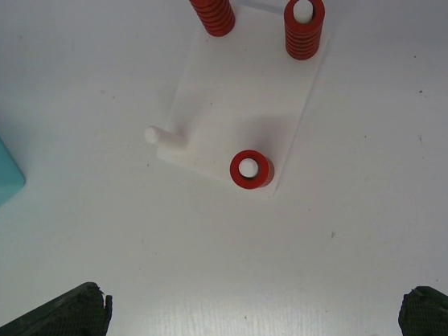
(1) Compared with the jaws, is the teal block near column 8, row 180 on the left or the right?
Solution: left
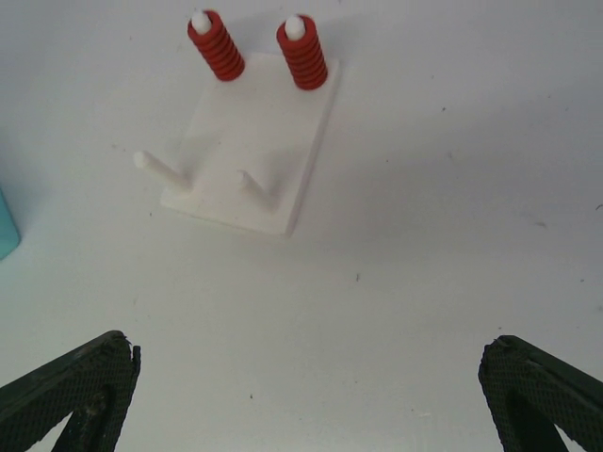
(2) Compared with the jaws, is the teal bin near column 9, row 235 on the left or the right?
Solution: left
